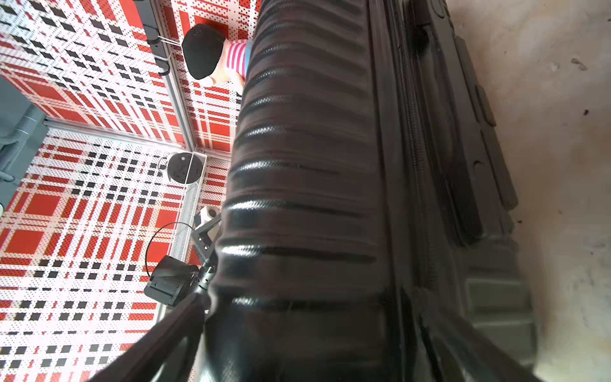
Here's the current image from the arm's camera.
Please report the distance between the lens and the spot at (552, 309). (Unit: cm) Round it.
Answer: The depth is 14 centimetres.
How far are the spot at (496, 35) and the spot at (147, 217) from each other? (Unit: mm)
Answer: Around 1047 millimetres, point to point.
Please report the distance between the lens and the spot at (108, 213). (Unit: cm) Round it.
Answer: The depth is 80 centimetres.
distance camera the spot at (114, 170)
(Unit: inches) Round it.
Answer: Roughly 33 inches from the viewpoint.
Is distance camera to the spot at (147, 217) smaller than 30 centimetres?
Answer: No
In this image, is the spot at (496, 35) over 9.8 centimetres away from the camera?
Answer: Yes
